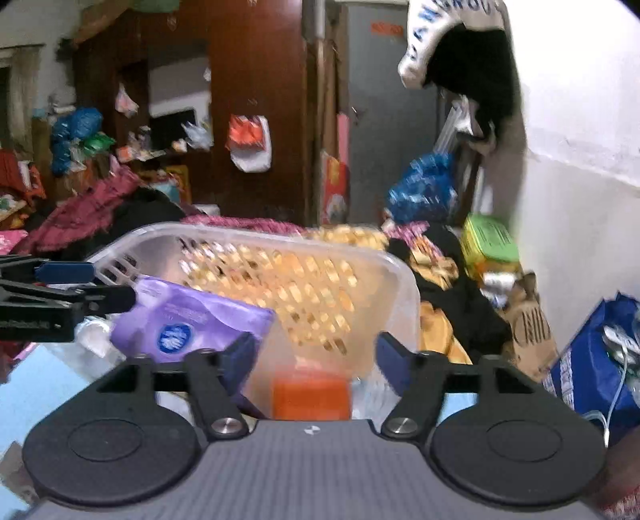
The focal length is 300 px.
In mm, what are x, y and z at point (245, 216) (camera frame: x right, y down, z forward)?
(-603, -437, 2440)

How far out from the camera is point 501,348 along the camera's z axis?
714mm

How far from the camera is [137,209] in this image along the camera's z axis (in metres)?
1.12

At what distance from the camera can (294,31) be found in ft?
5.51

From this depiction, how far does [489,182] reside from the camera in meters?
1.14

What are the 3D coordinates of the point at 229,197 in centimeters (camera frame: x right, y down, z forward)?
(-73.3, -60.1, 238.9)

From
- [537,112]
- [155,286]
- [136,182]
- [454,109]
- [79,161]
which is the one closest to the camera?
[155,286]

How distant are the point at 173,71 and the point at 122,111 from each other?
66.7cm

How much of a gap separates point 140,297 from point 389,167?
8.038ft

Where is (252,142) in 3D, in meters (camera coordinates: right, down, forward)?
(-0.486, -0.951, 2.074)

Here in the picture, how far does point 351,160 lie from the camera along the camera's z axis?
238.2 centimetres

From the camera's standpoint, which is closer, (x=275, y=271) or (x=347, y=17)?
(x=275, y=271)

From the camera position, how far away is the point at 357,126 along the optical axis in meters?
2.24

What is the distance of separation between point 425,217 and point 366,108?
135.4 cm

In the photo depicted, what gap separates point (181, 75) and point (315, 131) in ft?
5.25

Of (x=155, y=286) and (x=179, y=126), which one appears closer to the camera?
(x=155, y=286)

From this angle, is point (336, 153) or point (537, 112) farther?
point (336, 153)

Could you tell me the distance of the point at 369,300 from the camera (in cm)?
25.2

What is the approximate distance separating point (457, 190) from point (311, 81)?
1.48 meters

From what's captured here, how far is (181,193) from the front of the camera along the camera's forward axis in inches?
91.88

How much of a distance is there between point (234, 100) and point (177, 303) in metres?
2.32

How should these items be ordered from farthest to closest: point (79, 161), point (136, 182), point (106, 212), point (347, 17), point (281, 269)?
point (79, 161)
point (347, 17)
point (136, 182)
point (106, 212)
point (281, 269)

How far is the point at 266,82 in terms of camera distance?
6.265 feet
